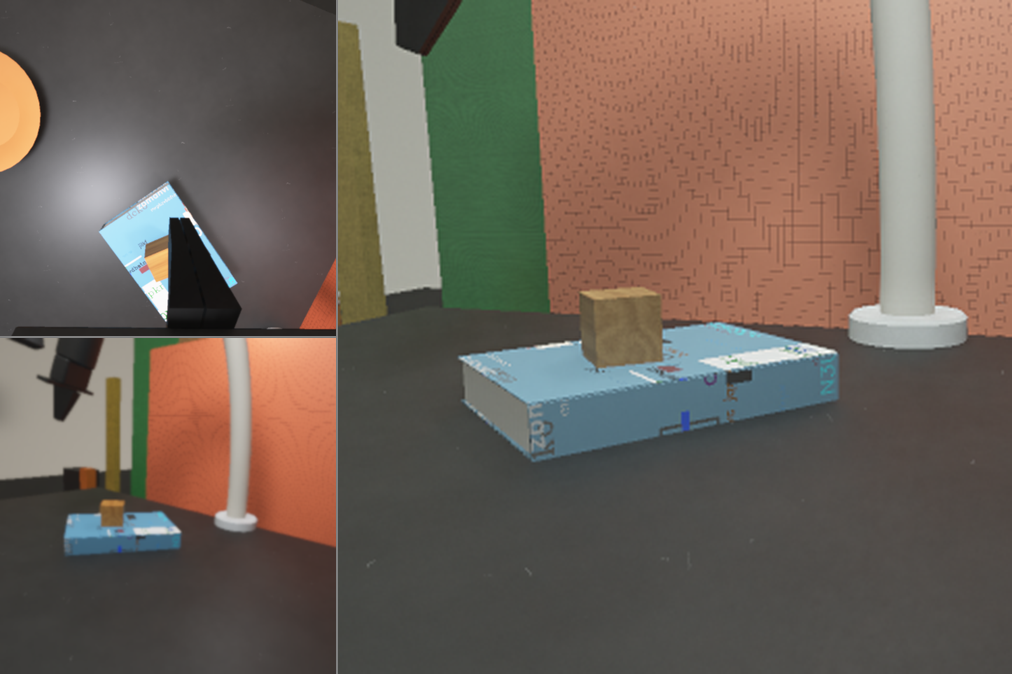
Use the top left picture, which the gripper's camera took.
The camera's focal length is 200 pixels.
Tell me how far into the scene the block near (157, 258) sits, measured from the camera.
about 0.267 m
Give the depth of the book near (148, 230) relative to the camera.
about 0.301 m
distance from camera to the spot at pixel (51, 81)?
about 0.294 m
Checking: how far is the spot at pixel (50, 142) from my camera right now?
about 0.304 m
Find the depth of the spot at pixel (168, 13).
about 0.296 m
